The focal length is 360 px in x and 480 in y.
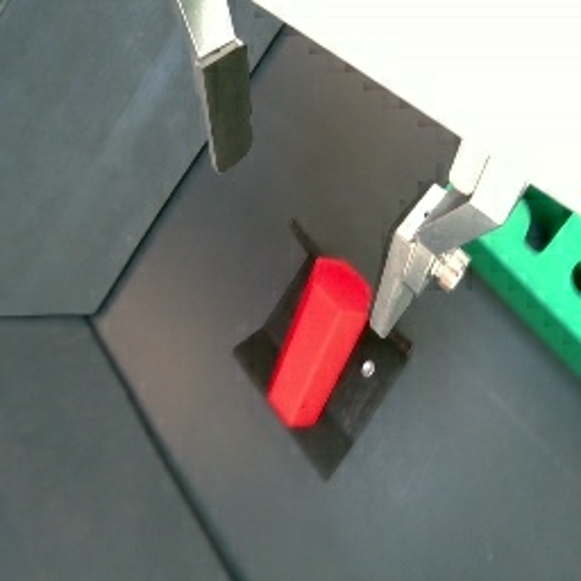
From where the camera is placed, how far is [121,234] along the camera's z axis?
0.41 metres

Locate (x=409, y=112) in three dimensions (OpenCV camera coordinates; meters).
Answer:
(0.125, -0.133, 0.349)

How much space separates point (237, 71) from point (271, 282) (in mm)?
235

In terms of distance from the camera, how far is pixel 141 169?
0.40 m

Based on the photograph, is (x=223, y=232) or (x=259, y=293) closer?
(x=259, y=293)

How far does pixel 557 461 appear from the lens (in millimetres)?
270

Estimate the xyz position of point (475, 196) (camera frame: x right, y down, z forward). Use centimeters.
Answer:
(4.8, -1.8, 8.9)

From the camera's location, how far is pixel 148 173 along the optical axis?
403 mm

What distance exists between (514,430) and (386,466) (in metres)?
0.10

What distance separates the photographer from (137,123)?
38.9cm

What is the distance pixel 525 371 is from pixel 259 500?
246mm

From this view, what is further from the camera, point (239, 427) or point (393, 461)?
point (239, 427)

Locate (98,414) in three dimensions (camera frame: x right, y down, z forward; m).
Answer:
(-0.196, 0.098, 0.372)

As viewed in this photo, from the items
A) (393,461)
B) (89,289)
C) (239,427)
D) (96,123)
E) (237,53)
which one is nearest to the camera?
(237,53)

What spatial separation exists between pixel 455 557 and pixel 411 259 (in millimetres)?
260

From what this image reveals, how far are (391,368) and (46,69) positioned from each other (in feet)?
1.33

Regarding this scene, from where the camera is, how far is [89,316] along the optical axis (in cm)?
43.2

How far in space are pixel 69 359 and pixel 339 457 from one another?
0.31 m

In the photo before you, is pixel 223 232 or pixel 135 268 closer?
pixel 223 232

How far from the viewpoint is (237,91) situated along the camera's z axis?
143mm

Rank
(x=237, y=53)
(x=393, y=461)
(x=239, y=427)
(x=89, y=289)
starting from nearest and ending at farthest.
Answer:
(x=237, y=53) → (x=393, y=461) → (x=239, y=427) → (x=89, y=289)

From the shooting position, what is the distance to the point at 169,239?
0.41 meters

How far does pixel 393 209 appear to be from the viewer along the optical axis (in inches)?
13.32
